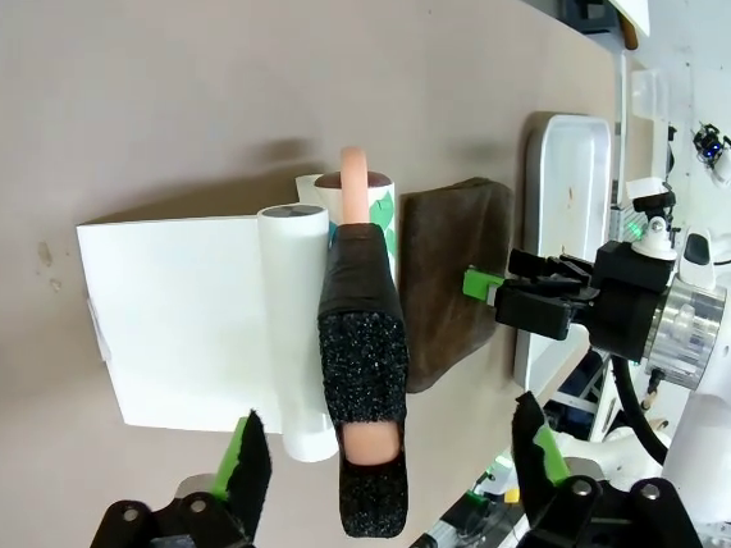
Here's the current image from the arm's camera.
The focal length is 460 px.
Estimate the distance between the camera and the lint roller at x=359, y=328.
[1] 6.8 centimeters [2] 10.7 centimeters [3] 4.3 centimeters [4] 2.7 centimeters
2
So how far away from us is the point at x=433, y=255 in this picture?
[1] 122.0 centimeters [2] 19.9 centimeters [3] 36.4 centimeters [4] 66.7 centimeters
3
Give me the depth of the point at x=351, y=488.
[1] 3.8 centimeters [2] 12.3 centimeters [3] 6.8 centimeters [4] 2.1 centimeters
2
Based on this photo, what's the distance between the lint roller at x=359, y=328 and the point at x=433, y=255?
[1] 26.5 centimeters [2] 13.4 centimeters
1
